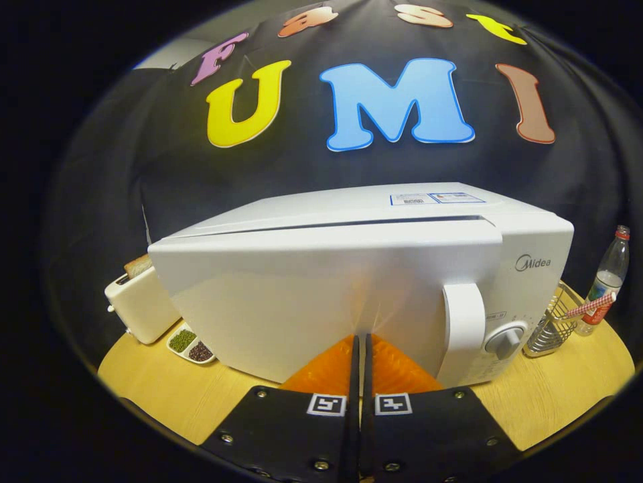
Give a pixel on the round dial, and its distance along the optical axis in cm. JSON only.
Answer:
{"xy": [506, 339], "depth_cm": 10.3}

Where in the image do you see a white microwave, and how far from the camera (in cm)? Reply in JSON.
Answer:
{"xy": [522, 255], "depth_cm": 8.5}

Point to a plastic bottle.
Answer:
(609, 278)

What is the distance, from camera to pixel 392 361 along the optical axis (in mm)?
96

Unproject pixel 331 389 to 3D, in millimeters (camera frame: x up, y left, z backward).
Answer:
(-75, 0, -77)

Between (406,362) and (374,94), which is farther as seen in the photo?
(374,94)

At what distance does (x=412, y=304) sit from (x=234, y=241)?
4.77 inches

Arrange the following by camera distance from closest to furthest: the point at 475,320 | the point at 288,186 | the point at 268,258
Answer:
the point at 475,320
the point at 268,258
the point at 288,186

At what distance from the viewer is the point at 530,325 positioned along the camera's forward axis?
10.0cm

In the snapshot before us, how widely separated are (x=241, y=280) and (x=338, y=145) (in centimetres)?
44.5

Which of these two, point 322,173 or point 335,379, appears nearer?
point 335,379

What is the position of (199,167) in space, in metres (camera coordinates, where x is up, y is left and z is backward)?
(0.268, 0.404, -0.590)

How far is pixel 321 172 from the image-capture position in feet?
1.675

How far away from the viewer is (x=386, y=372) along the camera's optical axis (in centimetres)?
8.7

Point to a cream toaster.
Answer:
(140, 302)

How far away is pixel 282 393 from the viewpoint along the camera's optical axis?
6.8 cm

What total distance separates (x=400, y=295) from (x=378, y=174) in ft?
1.380

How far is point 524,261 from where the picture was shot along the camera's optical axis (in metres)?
0.086

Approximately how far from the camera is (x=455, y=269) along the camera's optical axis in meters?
0.098

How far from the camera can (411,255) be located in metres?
0.102

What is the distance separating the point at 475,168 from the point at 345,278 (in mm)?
456

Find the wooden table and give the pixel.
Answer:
(160, 392)

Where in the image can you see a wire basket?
(551, 325)
